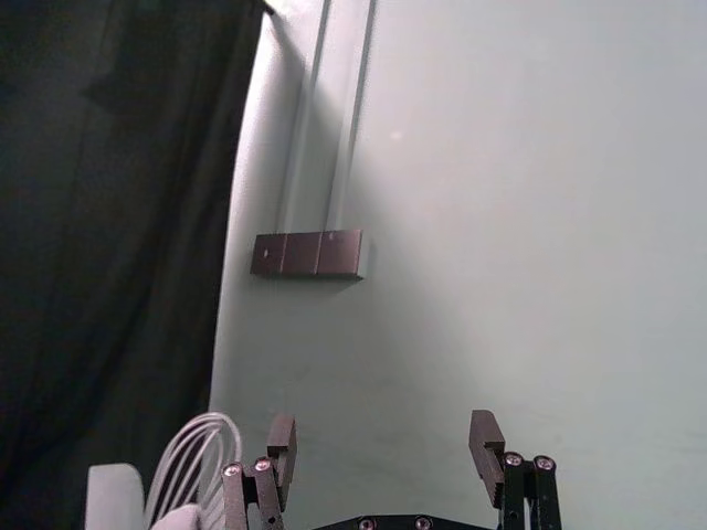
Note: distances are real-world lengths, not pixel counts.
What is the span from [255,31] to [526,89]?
2.293 feet

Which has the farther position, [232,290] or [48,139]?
[232,290]

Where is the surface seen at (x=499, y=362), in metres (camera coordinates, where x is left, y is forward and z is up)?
(-0.227, 0.670, -0.150)

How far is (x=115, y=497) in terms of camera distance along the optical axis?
27.2cm

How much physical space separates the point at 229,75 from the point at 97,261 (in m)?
0.530

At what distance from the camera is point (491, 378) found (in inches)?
26.40

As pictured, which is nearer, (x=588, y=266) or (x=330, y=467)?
(x=588, y=266)

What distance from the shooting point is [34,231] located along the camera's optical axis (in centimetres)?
70.9

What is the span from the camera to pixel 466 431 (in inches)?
26.33

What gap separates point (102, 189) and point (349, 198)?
1.523 ft

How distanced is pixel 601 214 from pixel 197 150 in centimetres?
79.5

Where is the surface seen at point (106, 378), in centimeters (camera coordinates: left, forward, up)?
(45.3, 79.5, -20.7)

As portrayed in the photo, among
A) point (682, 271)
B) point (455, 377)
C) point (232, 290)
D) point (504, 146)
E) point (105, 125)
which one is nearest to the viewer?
point (682, 271)

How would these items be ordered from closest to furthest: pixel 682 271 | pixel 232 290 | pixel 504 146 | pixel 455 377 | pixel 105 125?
1. pixel 682 271
2. pixel 455 377
3. pixel 504 146
4. pixel 105 125
5. pixel 232 290

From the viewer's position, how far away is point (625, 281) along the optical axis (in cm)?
61.4

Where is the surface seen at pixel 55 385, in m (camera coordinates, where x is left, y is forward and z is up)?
(0.504, 0.733, -0.204)

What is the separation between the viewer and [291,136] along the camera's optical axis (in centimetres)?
101.0

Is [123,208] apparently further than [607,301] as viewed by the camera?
Yes

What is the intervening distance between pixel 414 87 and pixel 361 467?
72.6cm

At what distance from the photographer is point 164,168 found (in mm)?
891

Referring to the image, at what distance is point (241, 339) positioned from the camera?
93.3 centimetres

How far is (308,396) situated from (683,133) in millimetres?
740

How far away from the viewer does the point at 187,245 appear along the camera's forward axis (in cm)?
91.1
